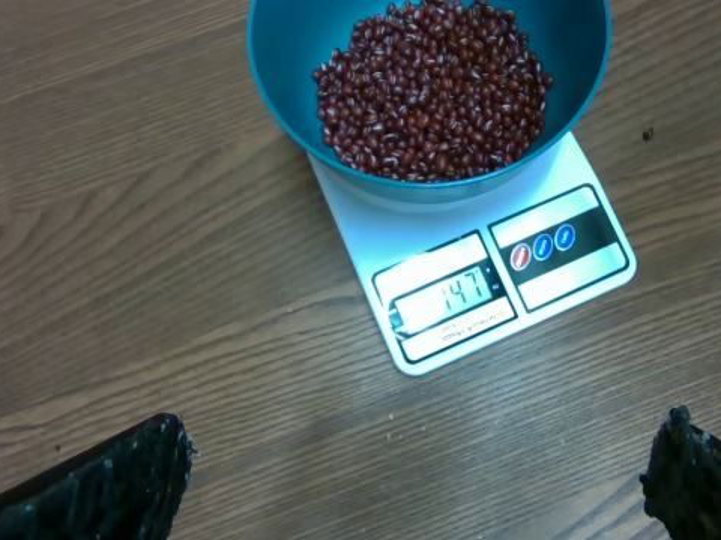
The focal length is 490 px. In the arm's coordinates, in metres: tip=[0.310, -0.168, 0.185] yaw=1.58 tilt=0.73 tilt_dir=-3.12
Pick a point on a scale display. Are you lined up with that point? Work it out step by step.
Scale display: pixel (455, 293)
Spot straight below the gripper: (429, 420)
Offset right in the picture ≈ 0.015 m
Offset up in the picture ≈ 0.071 m
Picture right, in the arm's axes = (cos(yaw), sin(yaw)) = (cos(1.58), sin(1.58)) = (-0.009, 1.000)
Picture up, in the arm's axes = (-sin(yaw), cos(yaw)) = (-1.000, -0.009)
Move = offset right * picture right + offset up * picture up = 0.015 * (-0.009, 1.000) + 0.071 * (-1.000, -0.009) = (-0.071, 0.014) m
Goal = tip + move = (0.310, -0.168) + (-0.071, 0.014) = (0.239, -0.154) m
Distance to move = sqrt((-0.071)^2 + 0.014^2) = 0.072 m
Lined up (within 0.02 m)? 0.072 >= 0.02, so no
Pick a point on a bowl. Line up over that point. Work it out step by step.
Bowl: pixel (278, 78)
Spot straight below the gripper: (429, 420)
Offset right in the picture ≈ -0.075 m
Offset up in the picture ≈ 0.162 m
Picture right, in the arm's axes = (cos(yaw), sin(yaw)) = (cos(1.58), sin(1.58)) = (-0.009, 1.000)
Picture up, in the arm's axes = (-sin(yaw), cos(yaw)) = (-1.000, -0.009)
Move = offset right * picture right + offset up * picture up = -0.075 * (-0.009, 1.000) + 0.162 * (-1.000, -0.009) = (-0.161, -0.076) m
Goal = tip + move = (0.310, -0.168) + (-0.161, -0.076) = (0.149, -0.244) m
Distance to move = sqrt((-0.161)^2 + (-0.076)^2) = 0.178 m
Lined up before the move (within 0.02 m)? 0.178 >= 0.02, so no
